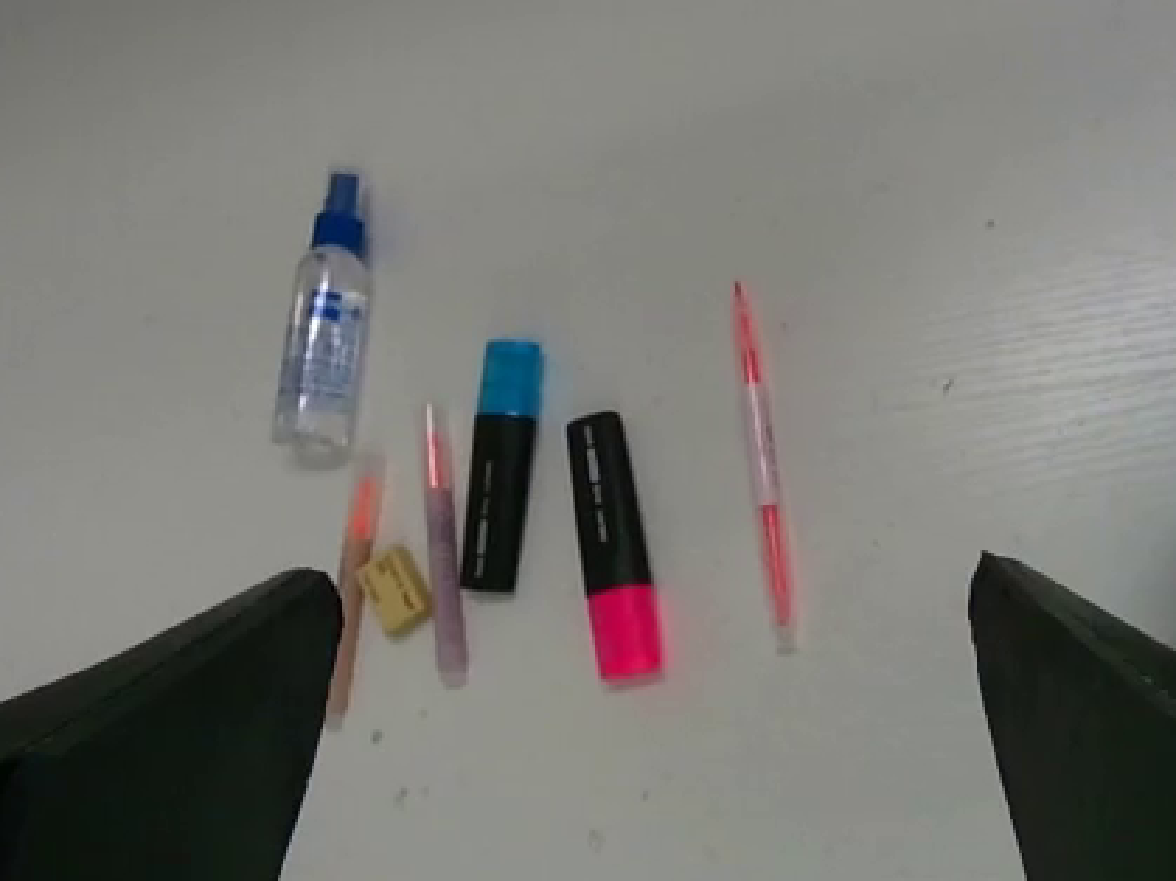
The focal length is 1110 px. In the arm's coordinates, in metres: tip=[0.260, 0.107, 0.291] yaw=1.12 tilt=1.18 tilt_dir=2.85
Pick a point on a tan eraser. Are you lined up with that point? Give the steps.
Tan eraser: pixel (394, 584)
Where the gripper would land if it went straight down: (951, 690)
Error right in the picture ≈ -0.223 m
Error up in the picture ≈ 0.049 m
Picture right, in the arm's axes = (cos(yaw), sin(yaw)) = (cos(1.12), sin(1.12)) = (0.436, 0.900)
Picture up, in the arm's axes = (-sin(yaw), cos(yaw)) = (-0.900, 0.436)
Move = error right · picture right + error up · picture up = -0.223 · (0.436, 0.900) + 0.049 · (-0.900, 0.436) = (-0.141, -0.179) m
Target = tip + move = (0.260, 0.107) + (-0.141, -0.179) = (0.119, -0.072) m
Distance to move = √((-0.141)² + (-0.179)²) = 0.228 m
Lined up (within 0.02 m)? 0.228 ≥ 0.02, so no
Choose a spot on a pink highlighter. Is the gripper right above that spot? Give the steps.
Pink highlighter: pixel (613, 548)
Where the gripper would land if it went straight down: (951, 690)
Error right in the picture ≈ -0.122 m
Error up in the picture ≈ 0.057 m
Picture right, in the arm's axes = (cos(yaw), sin(yaw)) = (cos(1.12), sin(1.12)) = (0.436, 0.900)
Picture up, in the arm's axes = (-sin(yaw), cos(yaw)) = (-0.900, 0.436)
Move = error right · picture right + error up · picture up = -0.122 · (0.436, 0.900) + 0.057 · (-0.900, 0.436) = (-0.104, -0.085) m
Target = tip + move = (0.260, 0.107) + (-0.104, -0.085) = (0.156, 0.022) m
Distance to move = √((-0.104)² + (-0.085)²) = 0.134 m
Lined up (within 0.02 m)? 0.134 ≥ 0.02, so no
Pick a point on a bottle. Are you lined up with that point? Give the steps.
Bottle: pixel (332, 290)
Where the gripper would land if it went straight down: (951, 690)
Error right in the picture ≈ -0.251 m
Error up in the picture ≈ 0.179 m
Picture right, in the arm's axes = (cos(yaw), sin(yaw)) = (cos(1.12), sin(1.12)) = (0.436, 0.900)
Picture up, in the arm's axes = (-sin(yaw), cos(yaw)) = (-0.900, 0.436)
Move = error right · picture right + error up · picture up = -0.251 · (0.436, 0.900) + 0.179 · (-0.900, 0.436) = (-0.271, -0.148) m
Target = tip + move = (0.260, 0.107) + (-0.271, -0.148) = (-0.011, -0.041) m
Distance to move = √((-0.271)² + (-0.148)²) = 0.309 m
Lined up (within 0.02 m)? 0.309 ≥ 0.02, so no
